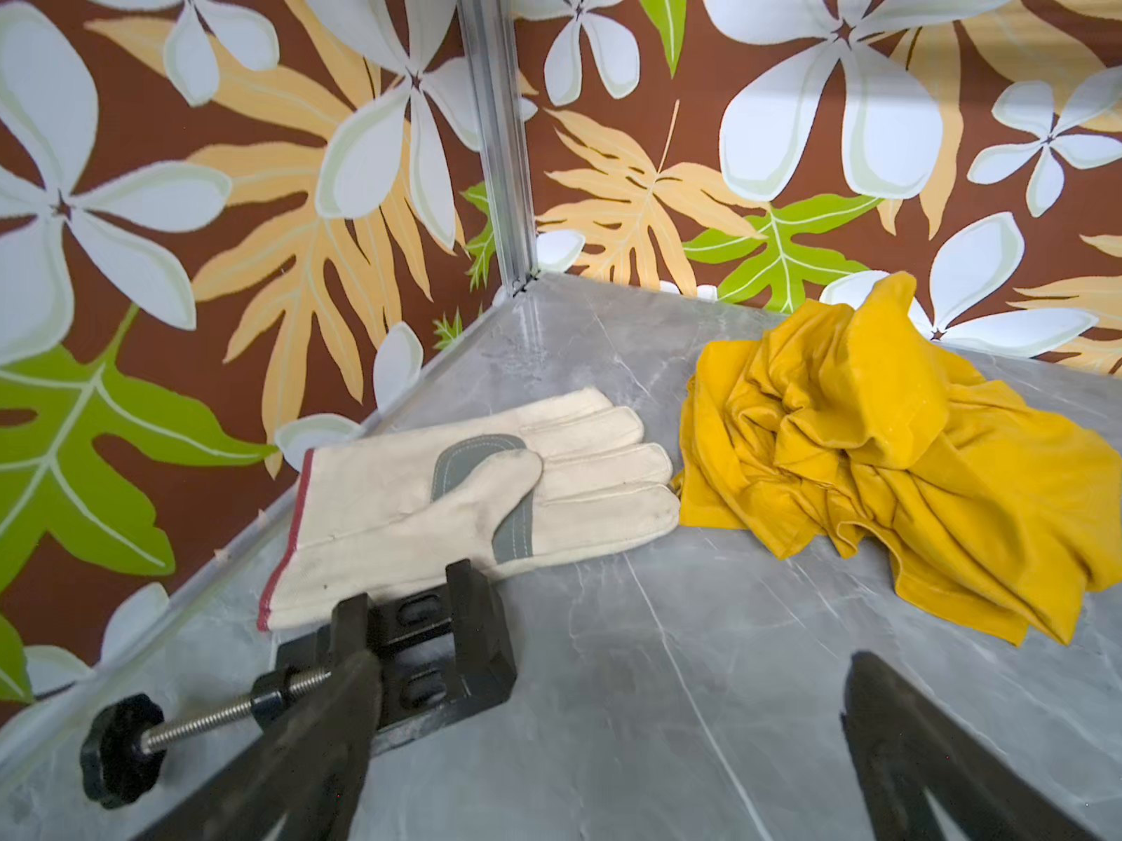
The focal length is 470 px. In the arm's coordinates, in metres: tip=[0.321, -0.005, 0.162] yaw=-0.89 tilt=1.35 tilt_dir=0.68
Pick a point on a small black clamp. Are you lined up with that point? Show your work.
Small black clamp: at (421, 656)
Spot straight below the gripper: below the picture
Gap right in the picture ≈ -0.096 m
Gap up in the picture ≈ 0.075 m
Picture right, in the arm's axes = (cos(yaw), sin(yaw)) = (cos(-0.89), sin(-0.89)) = (0.629, -0.777)
Picture up, in the arm's axes = (-sin(yaw), cos(yaw)) = (0.777, 0.629)
Move = gap right × picture right + gap up × picture up = -0.096 × (0.629, -0.777) + 0.075 × (0.777, 0.629) = (-0.002, 0.122) m
Target = tip + move = (0.321, -0.005) + (-0.002, 0.122) = (0.319, 0.117) m
Distance to move = √((-0.002)² + 0.122²) = 0.122 m
Lined up (within 0.02 m)? 0.122 ≥ 0.02, so no
